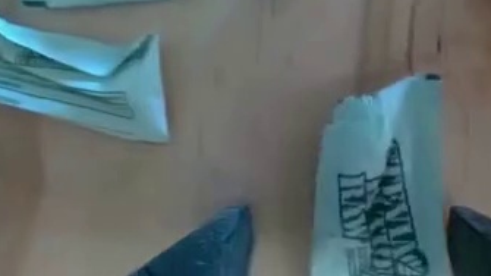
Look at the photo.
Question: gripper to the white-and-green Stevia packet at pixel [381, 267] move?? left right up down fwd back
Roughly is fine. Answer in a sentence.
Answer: Move the gripper 1 cm to the right, 1 cm down and 0 cm back.

